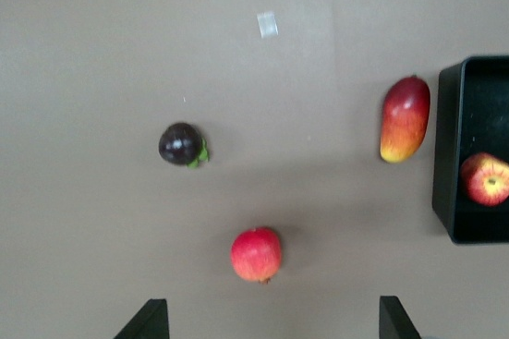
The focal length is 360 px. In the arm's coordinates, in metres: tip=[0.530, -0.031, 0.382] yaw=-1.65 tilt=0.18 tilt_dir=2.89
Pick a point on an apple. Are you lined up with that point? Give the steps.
Apple: at (487, 175)
Spot straight below the gripper: (299, 144)
Gap right in the picture ≈ 0.259 m
Gap up in the picture ≈ -0.036 m
Picture right, in the arm's axes = (cos(yaw), sin(yaw)) = (cos(-1.65), sin(-1.65)) = (-0.079, -0.997)
Picture up, in the arm's axes = (-sin(yaw), cos(yaw)) = (0.997, -0.079)
Move = gap right × picture right + gap up × picture up = 0.259 × (-0.079, -0.997) + (-0.036) × (0.997, -0.079) = (-0.056, -0.255) m
New position = tip + move = (0.530, -0.031) + (-0.056, -0.255) = (0.474, -0.286) m
Length of the move = √((-0.056)² + (-0.255)²) = 0.261 m
Lined up (within 0.02 m)? 0.261 ≥ 0.02, so no
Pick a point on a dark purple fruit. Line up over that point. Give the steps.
Dark purple fruit: at (181, 140)
Spot straight below the gripper: (299, 144)
Gap right in the picture ≈ -0.159 m
Gap up in the picture ≈ 0.017 m
Picture right, in the arm's axes = (cos(yaw), sin(yaw)) = (cos(-1.65), sin(-1.65)) = (-0.079, -0.997)
Picture up, in the arm's axes = (-sin(yaw), cos(yaw)) = (0.997, -0.079)
Move = gap right × picture right + gap up × picture up = -0.159 × (-0.079, -0.997) + 0.017 × (0.997, -0.079) = (0.030, 0.157) m
New position = tip + move = (0.530, -0.031) + (0.030, 0.157) = (0.560, 0.126) m
Length of the move = √(0.030² + 0.157²) = 0.160 m
Lined up before moving (within 0.02 m)? 0.160 ≥ 0.02, so no
